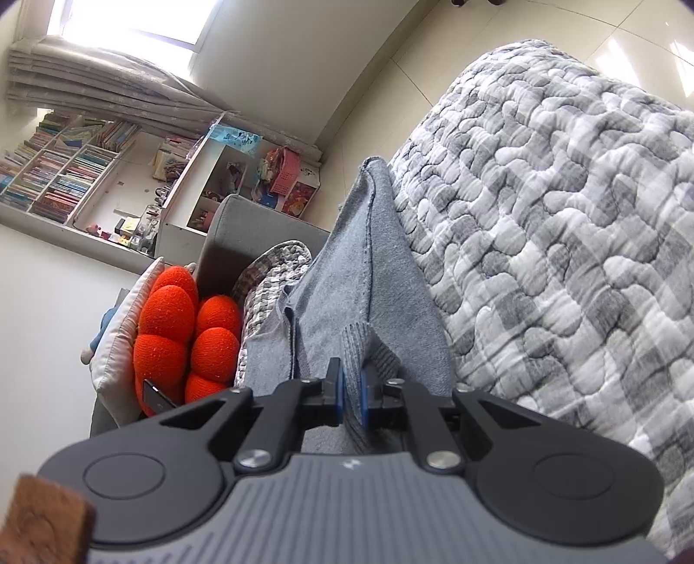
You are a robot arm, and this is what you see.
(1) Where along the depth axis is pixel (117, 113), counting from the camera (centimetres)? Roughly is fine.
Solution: Its depth is about 139 cm.
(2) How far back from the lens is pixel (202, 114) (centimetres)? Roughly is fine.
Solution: 158 cm, roughly.
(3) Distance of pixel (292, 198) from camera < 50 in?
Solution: No
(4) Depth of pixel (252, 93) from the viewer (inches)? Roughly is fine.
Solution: 64 in.
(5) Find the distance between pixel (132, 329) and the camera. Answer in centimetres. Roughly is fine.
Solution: Pixel (132, 329) sits about 60 cm away.
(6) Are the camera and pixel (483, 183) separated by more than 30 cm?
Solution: No
